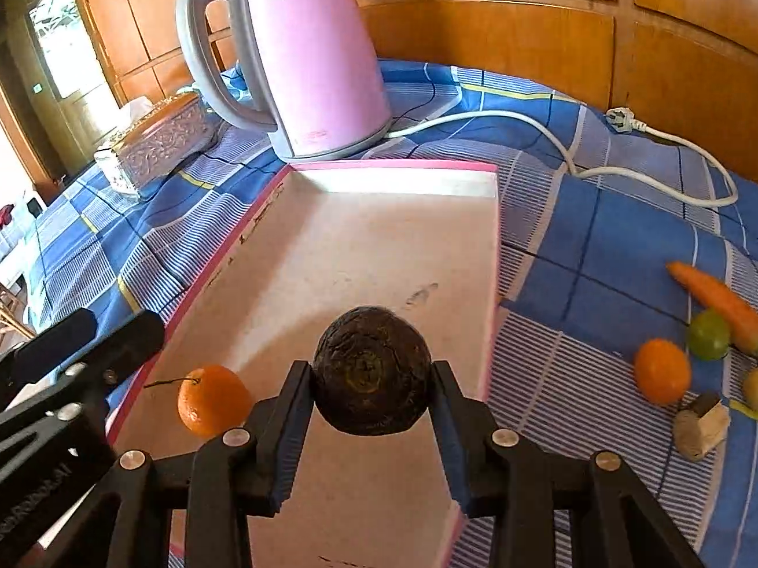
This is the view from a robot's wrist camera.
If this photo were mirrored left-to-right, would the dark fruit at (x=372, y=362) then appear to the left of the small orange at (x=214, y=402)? Yes.
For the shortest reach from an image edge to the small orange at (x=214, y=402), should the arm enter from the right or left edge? Left.
